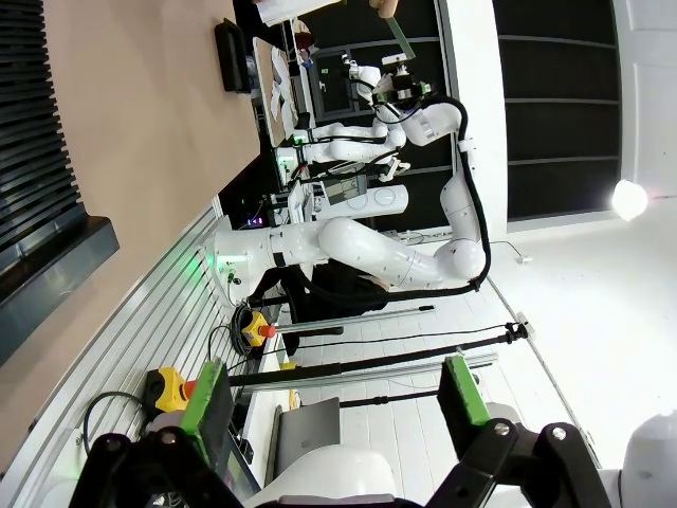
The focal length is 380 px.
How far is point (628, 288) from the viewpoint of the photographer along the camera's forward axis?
360.2 centimetres

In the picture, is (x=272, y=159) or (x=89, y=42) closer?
(x=89, y=42)

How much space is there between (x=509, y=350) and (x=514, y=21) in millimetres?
4121

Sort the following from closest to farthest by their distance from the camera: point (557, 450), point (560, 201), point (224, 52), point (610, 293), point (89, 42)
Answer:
point (557, 450), point (89, 42), point (224, 52), point (610, 293), point (560, 201)

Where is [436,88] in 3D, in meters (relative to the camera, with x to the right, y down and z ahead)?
(1.282, -2.230, 4.541)

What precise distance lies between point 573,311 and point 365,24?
417.9cm

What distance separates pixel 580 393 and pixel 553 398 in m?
0.270

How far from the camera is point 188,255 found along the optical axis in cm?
82.8

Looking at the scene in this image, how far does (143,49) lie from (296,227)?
2.104ft

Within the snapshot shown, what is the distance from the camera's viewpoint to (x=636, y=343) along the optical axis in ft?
9.546

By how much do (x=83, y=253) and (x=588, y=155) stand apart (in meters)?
6.289

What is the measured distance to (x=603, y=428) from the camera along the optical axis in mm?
2283

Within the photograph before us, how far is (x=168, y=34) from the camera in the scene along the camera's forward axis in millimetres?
492

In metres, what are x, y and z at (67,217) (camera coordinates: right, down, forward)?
(-0.210, -0.033, 0.244)

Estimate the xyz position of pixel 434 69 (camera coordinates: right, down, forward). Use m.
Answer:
(1.243, -2.454, 4.421)

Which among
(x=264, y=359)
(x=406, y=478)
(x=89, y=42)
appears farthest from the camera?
(x=406, y=478)

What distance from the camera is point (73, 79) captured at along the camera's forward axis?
277 mm

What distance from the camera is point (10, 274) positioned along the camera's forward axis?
0.178 meters

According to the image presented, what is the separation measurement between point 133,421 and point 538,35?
5706 millimetres

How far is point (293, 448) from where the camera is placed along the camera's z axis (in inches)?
39.69

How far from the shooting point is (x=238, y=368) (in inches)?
38.89

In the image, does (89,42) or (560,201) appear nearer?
(89,42)

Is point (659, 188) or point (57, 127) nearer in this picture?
point (57, 127)
